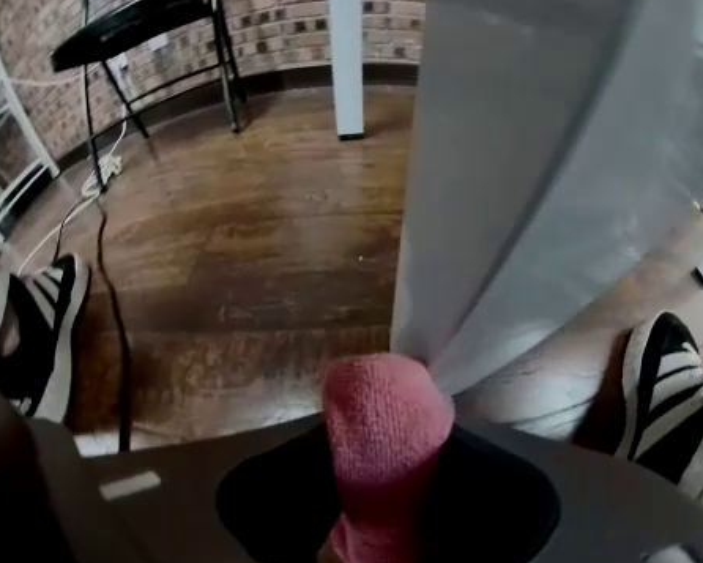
### Estimate the distance from the camera to the point at 305,380.
about 7.2 inches

### Please tell me the depth of the pink cloth near 383,443 as seen from the camera.
about 2.5 inches

### Estimate the camera's range to the point at 234,212.
about 13.3 inches

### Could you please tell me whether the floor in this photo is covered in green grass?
No, the floor is brown and looks like wood.

### Next, the distance between the point at 305,380 and the pink cloth near 383,443.
about 5.2 inches

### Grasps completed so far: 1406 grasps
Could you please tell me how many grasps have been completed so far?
So far, 1406 grasps have been completed.

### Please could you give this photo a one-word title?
Gripping

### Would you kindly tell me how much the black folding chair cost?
Sorry, the photo can't show that.

